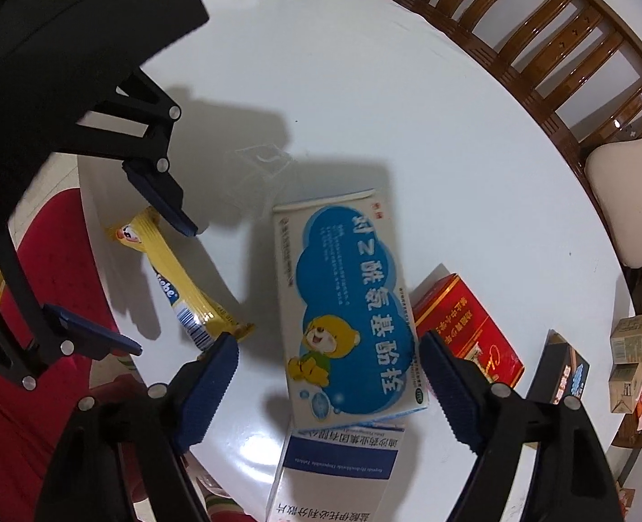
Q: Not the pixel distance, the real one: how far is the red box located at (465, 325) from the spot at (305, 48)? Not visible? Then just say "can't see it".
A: The distance from the red box located at (465, 325) to the spot at (305, 48) is 27.6 cm.
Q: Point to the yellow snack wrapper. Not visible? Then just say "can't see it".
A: (172, 267)
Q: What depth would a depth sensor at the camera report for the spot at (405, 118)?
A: The estimated depth of the spot at (405, 118) from the camera is 20.3 cm.
